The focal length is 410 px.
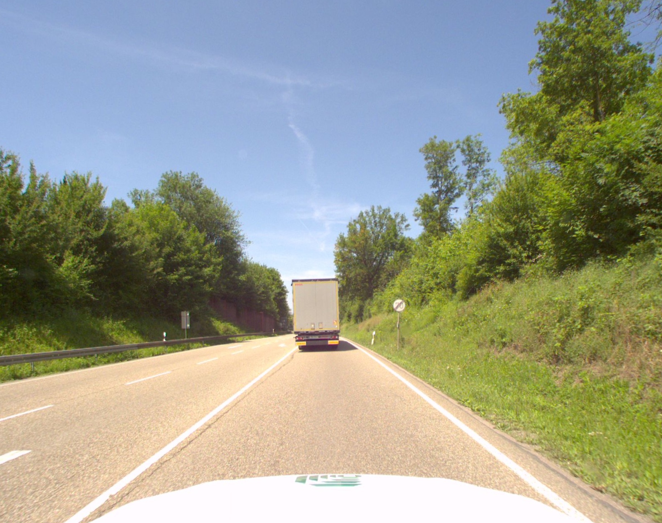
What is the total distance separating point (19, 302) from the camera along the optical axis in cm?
1900

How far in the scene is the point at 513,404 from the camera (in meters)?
6.41

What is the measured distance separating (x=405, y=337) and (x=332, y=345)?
4291 millimetres

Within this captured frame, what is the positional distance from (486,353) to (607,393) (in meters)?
4.89

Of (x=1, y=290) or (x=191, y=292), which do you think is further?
(x=191, y=292)

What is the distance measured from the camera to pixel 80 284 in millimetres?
23873

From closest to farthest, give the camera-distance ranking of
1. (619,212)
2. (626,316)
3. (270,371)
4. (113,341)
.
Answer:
(626,316) < (619,212) < (270,371) < (113,341)

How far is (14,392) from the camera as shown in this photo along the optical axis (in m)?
10.2

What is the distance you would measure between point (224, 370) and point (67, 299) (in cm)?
1602

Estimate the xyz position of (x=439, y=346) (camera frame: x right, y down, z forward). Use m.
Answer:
(4.11, 3.23, 15.29)

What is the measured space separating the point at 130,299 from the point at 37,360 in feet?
50.4

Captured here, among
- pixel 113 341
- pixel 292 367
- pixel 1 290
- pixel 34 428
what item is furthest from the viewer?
pixel 113 341

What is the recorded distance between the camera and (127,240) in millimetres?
26499

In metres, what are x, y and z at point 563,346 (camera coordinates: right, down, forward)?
(4.90, 1.78, 8.54)

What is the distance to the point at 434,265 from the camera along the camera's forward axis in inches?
1056

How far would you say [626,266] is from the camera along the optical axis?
9.09 metres

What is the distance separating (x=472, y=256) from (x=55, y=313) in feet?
68.8

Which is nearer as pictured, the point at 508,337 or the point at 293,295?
the point at 508,337

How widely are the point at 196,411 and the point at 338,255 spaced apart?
59287 mm

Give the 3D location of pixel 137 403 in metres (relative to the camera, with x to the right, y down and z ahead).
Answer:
(-4.04, 2.92, 8.07)

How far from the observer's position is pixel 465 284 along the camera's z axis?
19.4m

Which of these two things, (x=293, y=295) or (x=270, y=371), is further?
(x=293, y=295)

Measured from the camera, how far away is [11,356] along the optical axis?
15.1m
